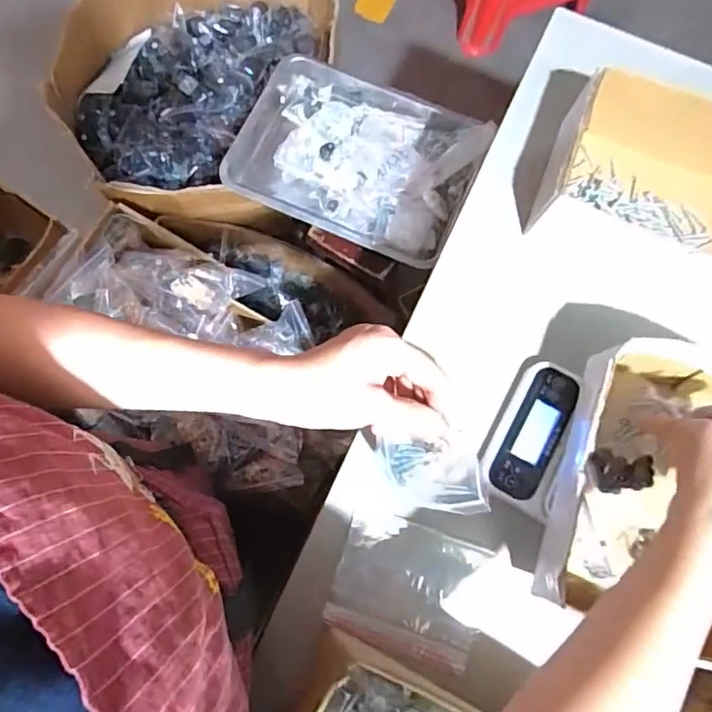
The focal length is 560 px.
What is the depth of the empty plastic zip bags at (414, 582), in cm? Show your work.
Edge pixels: (331, 584), (476, 632)
Real span ≈ 14.5 cm
Span in the image = sqrt((476 - 331)^2 + (632 - 584)^2) = 153 px
Depth = focal length * real span / span in the image = 560 * 14.5 / 153 = 53.1 cm
